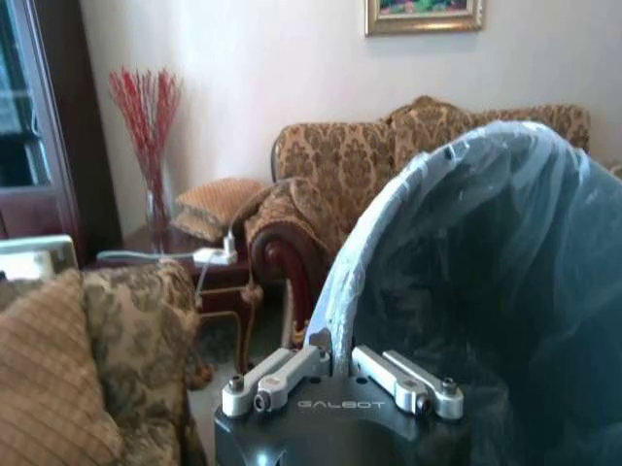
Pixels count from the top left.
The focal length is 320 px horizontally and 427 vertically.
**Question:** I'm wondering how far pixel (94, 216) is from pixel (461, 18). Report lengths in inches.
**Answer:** 100.2

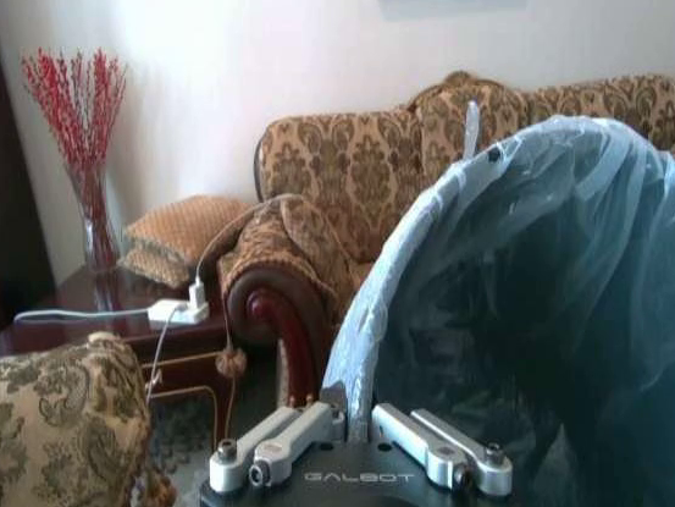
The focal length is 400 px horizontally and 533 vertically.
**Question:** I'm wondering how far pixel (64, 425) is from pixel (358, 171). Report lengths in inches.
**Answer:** 52.3

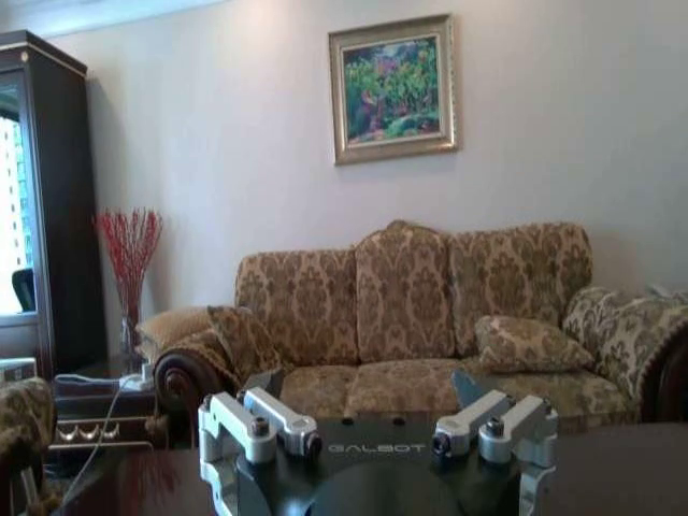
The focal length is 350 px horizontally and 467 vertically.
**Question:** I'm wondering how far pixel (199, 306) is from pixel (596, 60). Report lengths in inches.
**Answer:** 105.8

